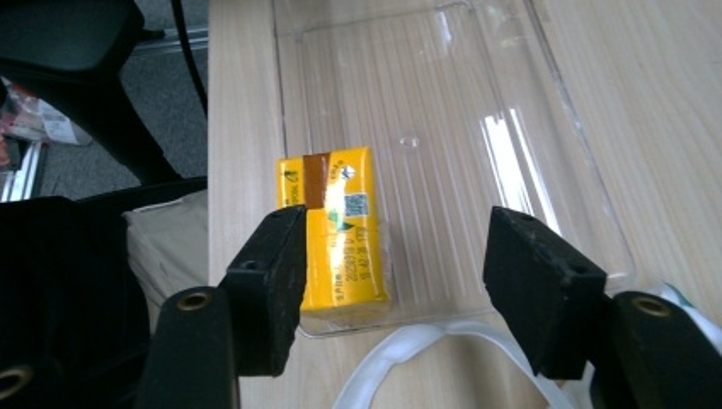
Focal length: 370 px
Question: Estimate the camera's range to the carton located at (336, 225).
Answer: 14.2cm

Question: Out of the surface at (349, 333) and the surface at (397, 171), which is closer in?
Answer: the surface at (349, 333)

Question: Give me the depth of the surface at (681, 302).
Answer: 20.1cm

